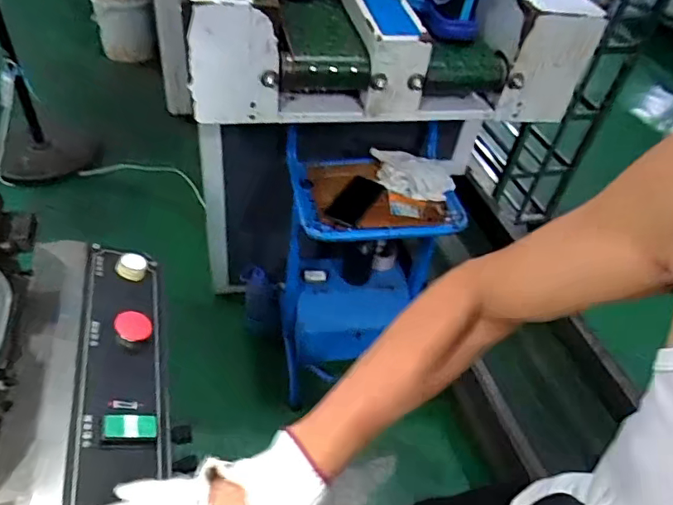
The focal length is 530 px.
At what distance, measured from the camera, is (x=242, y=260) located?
154.0 centimetres

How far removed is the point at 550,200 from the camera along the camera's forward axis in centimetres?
199.5

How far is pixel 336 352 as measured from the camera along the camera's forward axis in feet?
4.759

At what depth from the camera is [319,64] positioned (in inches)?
35.72

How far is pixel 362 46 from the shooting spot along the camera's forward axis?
37.18 inches

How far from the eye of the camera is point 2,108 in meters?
1.863

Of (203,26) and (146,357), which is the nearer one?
(146,357)

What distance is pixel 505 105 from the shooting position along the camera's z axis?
3.342ft

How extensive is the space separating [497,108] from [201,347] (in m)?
0.948

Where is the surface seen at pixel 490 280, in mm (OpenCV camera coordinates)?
(125, 22, 435)

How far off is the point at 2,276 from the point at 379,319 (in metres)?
1.066

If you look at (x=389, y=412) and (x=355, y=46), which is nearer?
(x=389, y=412)

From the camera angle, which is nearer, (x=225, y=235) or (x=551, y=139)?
(x=225, y=235)

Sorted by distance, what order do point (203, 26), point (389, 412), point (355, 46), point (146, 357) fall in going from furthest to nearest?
point (355, 46)
point (203, 26)
point (146, 357)
point (389, 412)

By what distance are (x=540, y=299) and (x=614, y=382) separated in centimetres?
111.3

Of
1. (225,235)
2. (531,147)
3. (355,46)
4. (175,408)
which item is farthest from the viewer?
(531,147)

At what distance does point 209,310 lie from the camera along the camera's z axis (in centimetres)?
154.6

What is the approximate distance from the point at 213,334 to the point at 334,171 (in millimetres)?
594

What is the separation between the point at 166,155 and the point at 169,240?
39.2cm

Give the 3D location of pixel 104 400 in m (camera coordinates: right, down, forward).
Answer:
(-0.238, 0.152, 0.541)

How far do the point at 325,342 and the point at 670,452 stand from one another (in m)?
1.173

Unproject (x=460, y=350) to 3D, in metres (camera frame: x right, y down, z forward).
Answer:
(0.111, 0.088, 0.480)

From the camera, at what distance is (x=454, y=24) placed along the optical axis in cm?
97.2
